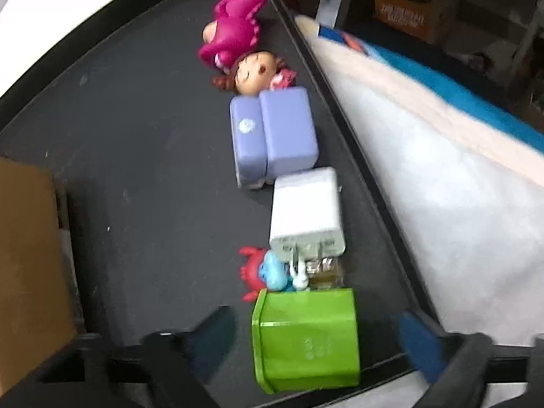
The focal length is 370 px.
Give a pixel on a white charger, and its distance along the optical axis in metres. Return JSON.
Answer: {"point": [307, 209], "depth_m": 0.182}
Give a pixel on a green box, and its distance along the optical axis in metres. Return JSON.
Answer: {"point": [307, 339], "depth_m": 0.157}
